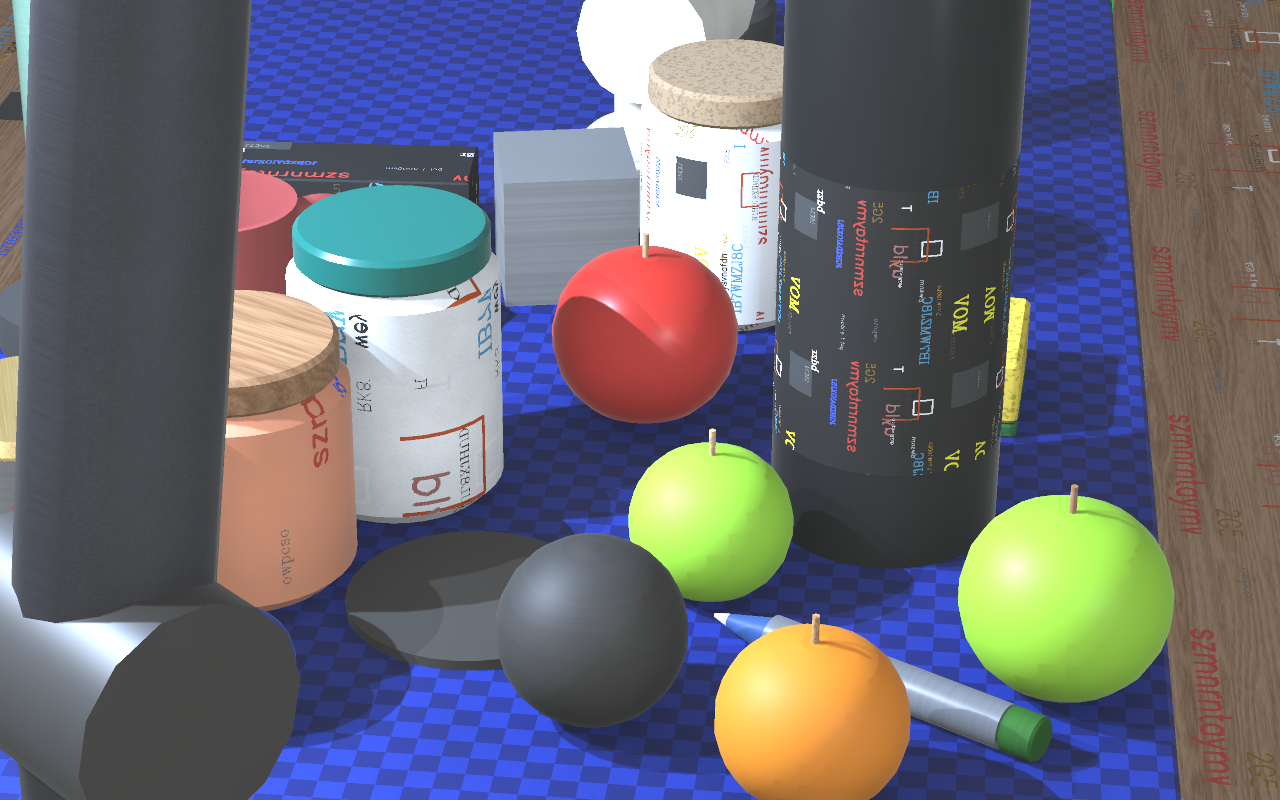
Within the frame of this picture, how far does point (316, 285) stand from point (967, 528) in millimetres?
264

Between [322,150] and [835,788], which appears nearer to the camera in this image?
[835,788]

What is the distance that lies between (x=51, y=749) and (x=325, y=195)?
0.509 metres

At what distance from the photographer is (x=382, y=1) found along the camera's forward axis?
169.8cm

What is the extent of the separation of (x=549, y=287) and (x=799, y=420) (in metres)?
0.240

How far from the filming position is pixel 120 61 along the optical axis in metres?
0.753

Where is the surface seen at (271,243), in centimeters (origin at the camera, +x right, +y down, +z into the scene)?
(-15.2, -6.4, 123.9)

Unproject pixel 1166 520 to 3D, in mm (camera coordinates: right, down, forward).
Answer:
(434, 99, 2479)

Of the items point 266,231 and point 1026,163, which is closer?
point 266,231

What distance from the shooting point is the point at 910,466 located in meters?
1.121

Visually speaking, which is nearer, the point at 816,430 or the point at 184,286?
the point at 184,286

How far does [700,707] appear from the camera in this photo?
3.461ft

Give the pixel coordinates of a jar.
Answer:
[717, 165]

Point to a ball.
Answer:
(591,630)

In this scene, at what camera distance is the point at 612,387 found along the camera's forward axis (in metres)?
1.211

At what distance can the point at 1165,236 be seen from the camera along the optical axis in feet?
9.802

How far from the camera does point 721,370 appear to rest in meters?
1.223

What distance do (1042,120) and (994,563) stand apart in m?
0.555

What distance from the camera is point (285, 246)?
1.247 metres
